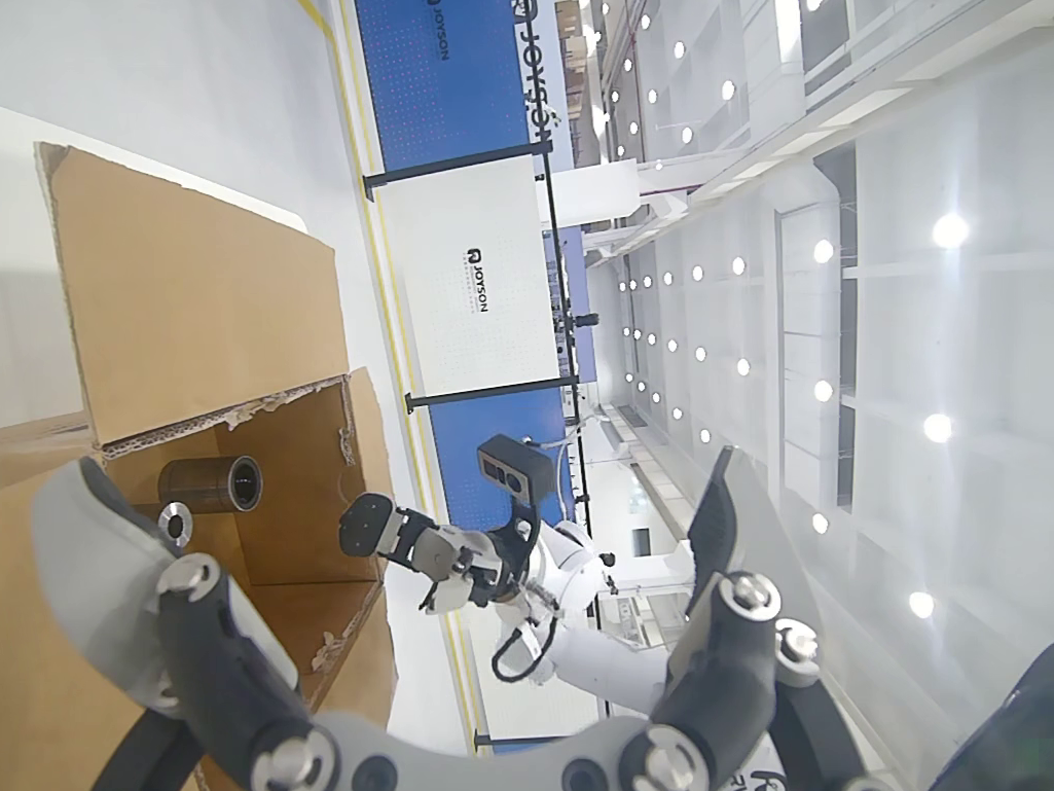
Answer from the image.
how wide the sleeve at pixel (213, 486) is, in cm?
About 5.2 cm
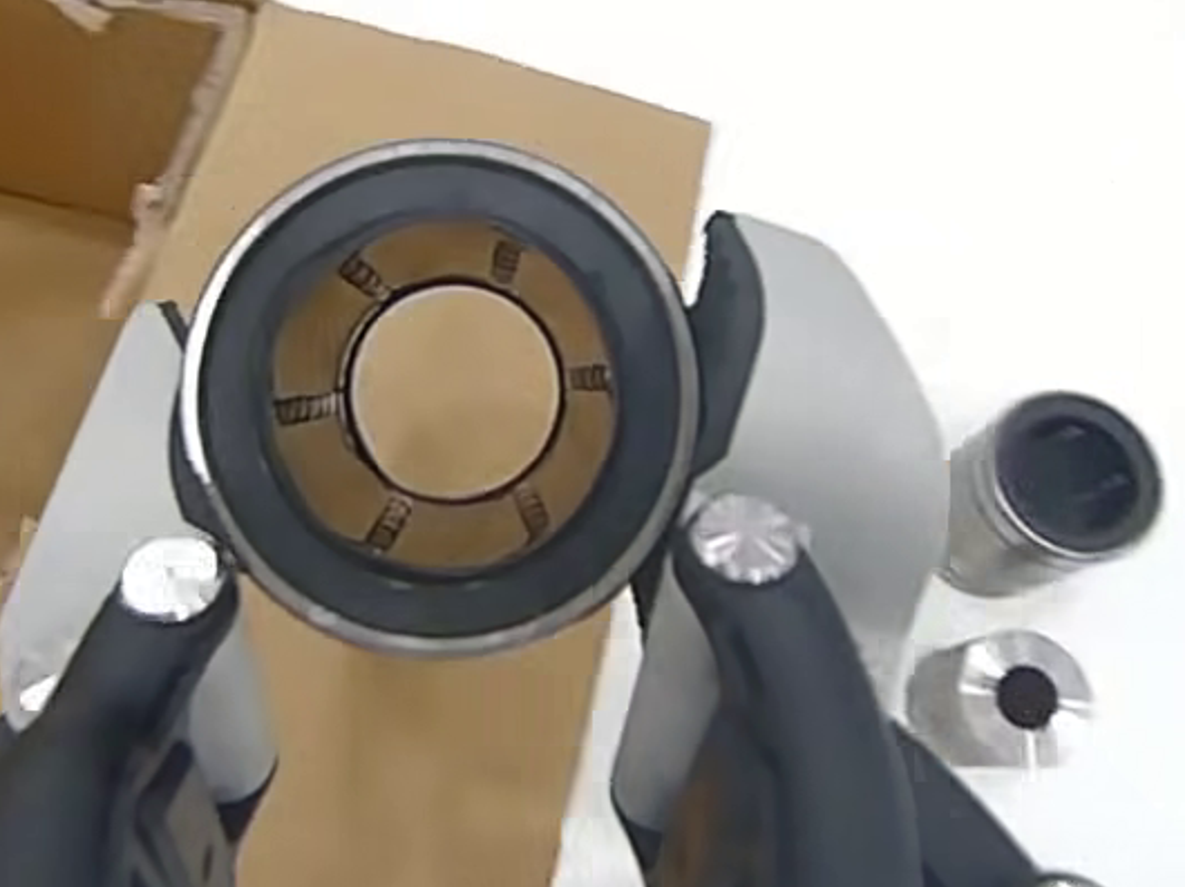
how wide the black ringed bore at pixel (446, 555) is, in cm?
About 4.7 cm
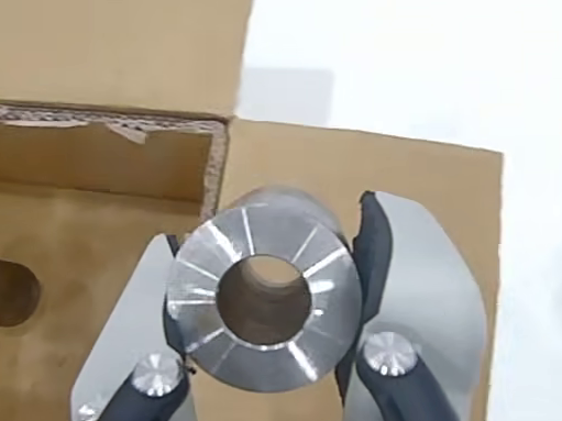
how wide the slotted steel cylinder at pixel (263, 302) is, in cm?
About 3.4 cm
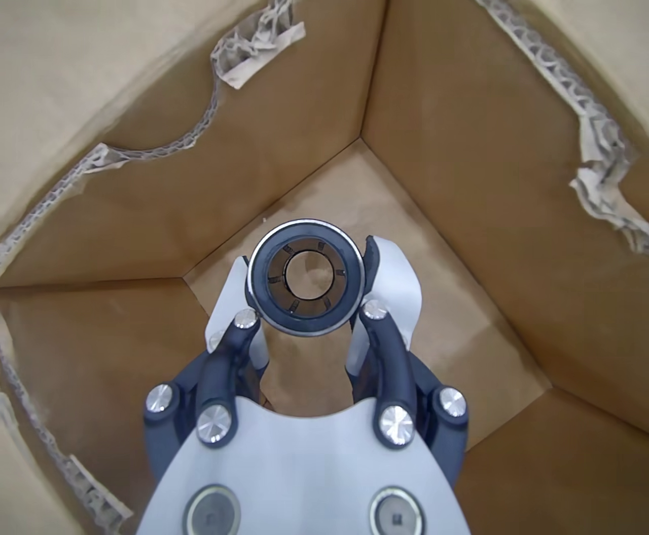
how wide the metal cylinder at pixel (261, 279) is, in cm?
About 4.7 cm
